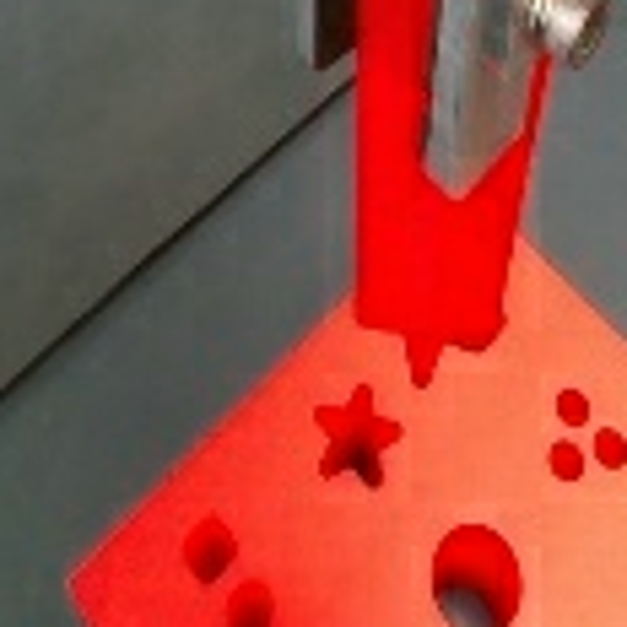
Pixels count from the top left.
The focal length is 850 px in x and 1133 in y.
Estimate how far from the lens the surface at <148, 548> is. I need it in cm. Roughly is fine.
34cm
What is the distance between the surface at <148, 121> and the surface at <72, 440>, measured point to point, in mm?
128mm
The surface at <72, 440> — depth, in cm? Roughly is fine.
42cm
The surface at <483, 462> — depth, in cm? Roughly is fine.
35cm
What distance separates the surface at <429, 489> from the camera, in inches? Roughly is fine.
14in
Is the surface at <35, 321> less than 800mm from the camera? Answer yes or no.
yes
